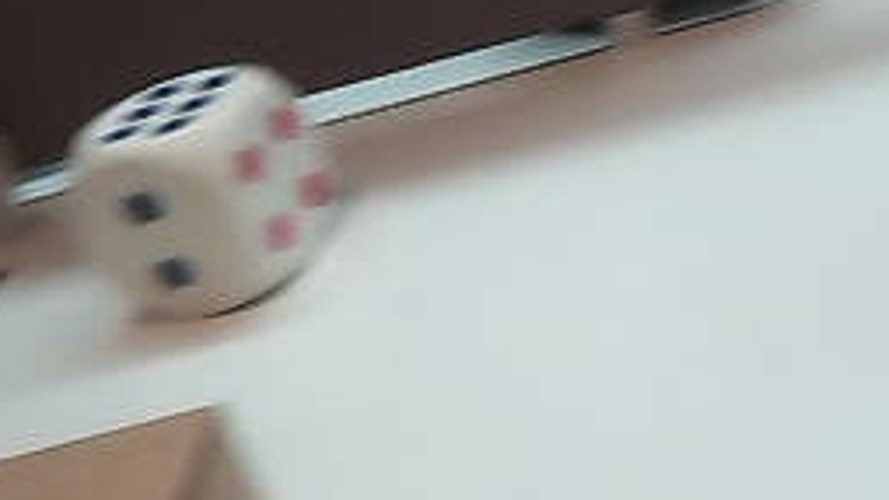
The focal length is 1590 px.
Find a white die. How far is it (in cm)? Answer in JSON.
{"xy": [201, 194], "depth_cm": 64.2}
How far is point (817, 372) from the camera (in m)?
0.507
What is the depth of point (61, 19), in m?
0.801
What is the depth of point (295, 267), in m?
0.680
